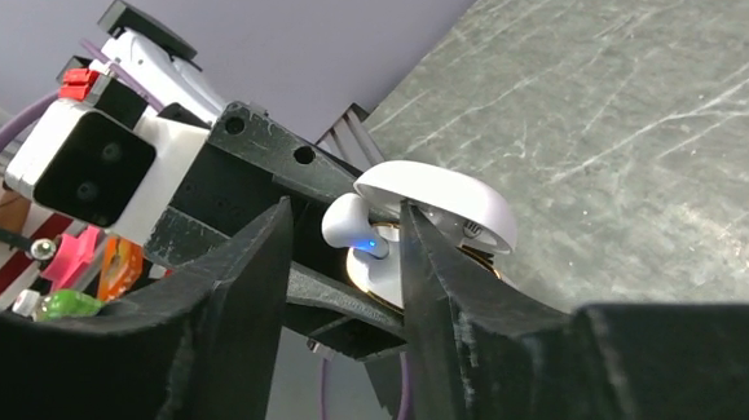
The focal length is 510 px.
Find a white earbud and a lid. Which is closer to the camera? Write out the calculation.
White earbud: at (346, 226), depth ≈ 15.3 cm
Lid: at (30, 305), depth ≈ 64.5 cm
Compare the depths: 15.3 < 64.5
Closer to the camera: white earbud
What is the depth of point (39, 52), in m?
0.605
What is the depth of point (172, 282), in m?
0.090
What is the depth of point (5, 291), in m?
1.170
